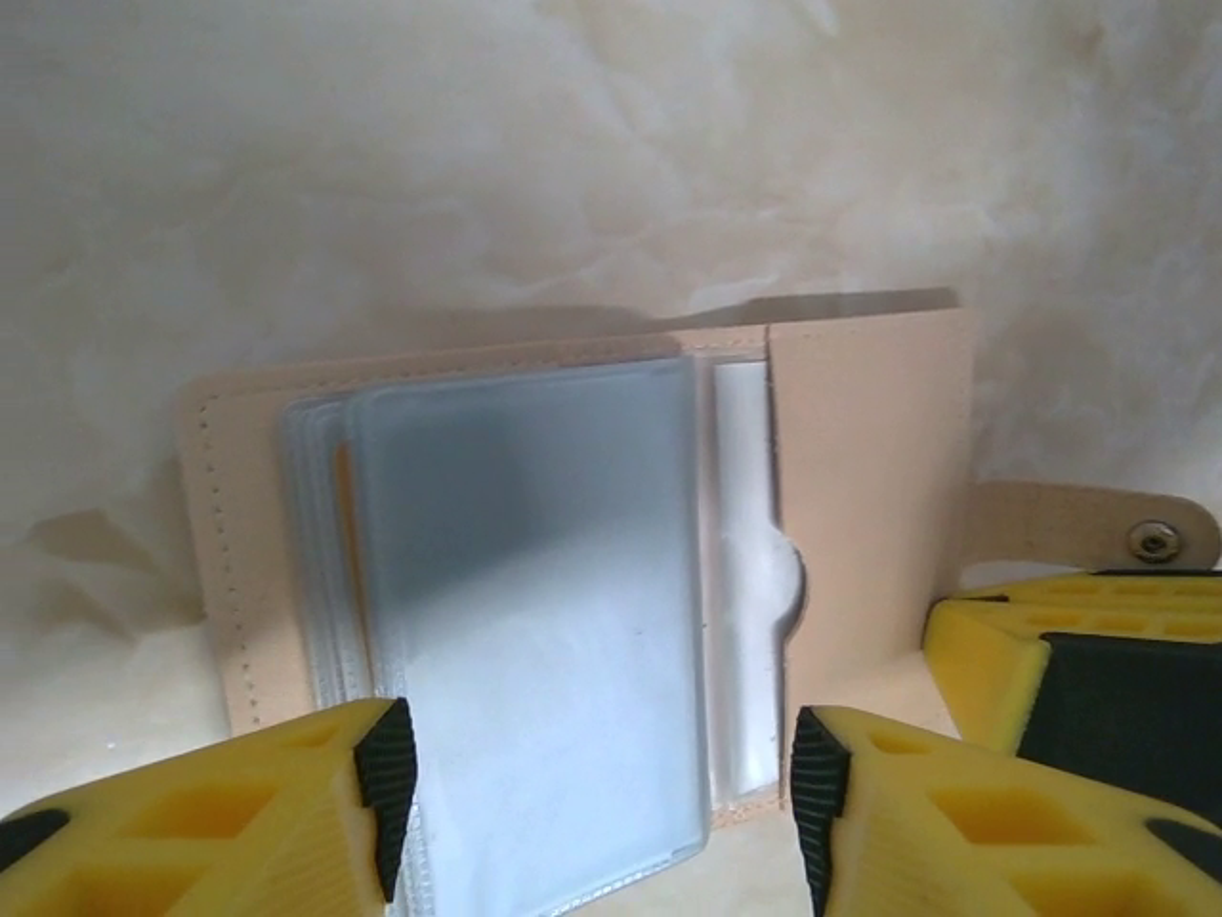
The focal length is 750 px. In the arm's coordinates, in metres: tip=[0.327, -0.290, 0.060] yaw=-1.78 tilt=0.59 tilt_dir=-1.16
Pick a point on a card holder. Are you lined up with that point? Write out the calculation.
Card holder: pixel (869, 478)
Going straight down, the gripper lands at: (503, 647)
Gap right in the picture ≈ 0.085 m
Gap up in the picture ≈ 0.023 m
Picture right, in the arm's axes = (cos(yaw), sin(yaw)) = (cos(-1.78), sin(-1.78)) = (-0.208, -0.978)
Picture up, in the arm's axes = (-sin(yaw), cos(yaw)) = (0.978, -0.208)
Move = gap right × picture right + gap up × picture up = 0.085 × (-0.208, -0.978) + 0.023 × (0.978, -0.208) = (0.005, -0.088) m
Goal = tip + move = (0.327, -0.290) + (0.005, -0.088) = (0.332, -0.378) m
Length of the move = √(0.005² + (-0.088)²) = 0.088 m
Lined up (within 0.02 m)? 0.088 ≥ 0.02, so no
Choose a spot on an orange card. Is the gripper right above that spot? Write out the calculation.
Orange card: pixel (348, 501)
Going straight down, the gripper lands at: (503, 647)
Gap right in the picture ≈ -0.023 m
Gap up in the picture ≈ 0.026 m
Picture right, in the arm's axes = (cos(yaw), sin(yaw)) = (cos(-1.78), sin(-1.78)) = (-0.208, -0.978)
Picture up, in the arm's axes = (-sin(yaw), cos(yaw)) = (0.978, -0.208)
Move = gap right × picture right + gap up × picture up = -0.023 × (-0.208, -0.978) + 0.026 × (0.978, -0.208) = (0.030, 0.017) m
Goal = tip + move = (0.327, -0.290) + (0.030, 0.017) = (0.357, -0.273) m
Length of the move = √(0.030² + 0.017²) = 0.034 m
Lined up (within 0.02 m)? 0.034 ≥ 0.02, so no
